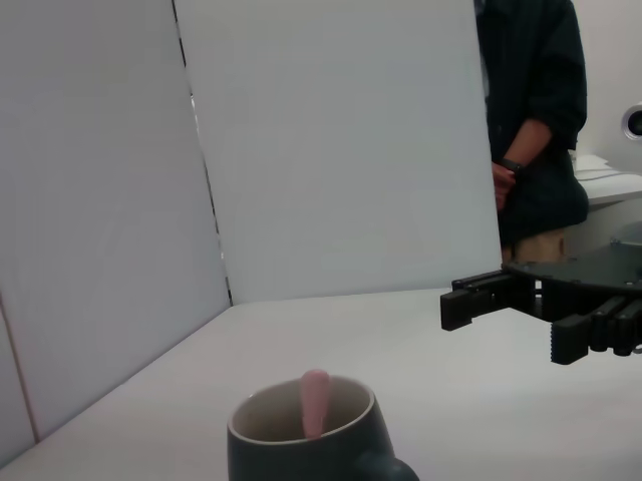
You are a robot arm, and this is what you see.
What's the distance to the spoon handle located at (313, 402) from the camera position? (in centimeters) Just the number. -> 33.0
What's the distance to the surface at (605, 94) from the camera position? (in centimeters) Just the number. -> 198.1
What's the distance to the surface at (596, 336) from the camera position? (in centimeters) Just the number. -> 28.4
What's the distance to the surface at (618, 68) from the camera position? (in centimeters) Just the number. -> 194.3
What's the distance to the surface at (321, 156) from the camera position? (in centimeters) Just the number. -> 80.6
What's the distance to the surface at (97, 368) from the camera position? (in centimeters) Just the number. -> 64.4
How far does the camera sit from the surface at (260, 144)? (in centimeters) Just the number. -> 82.4
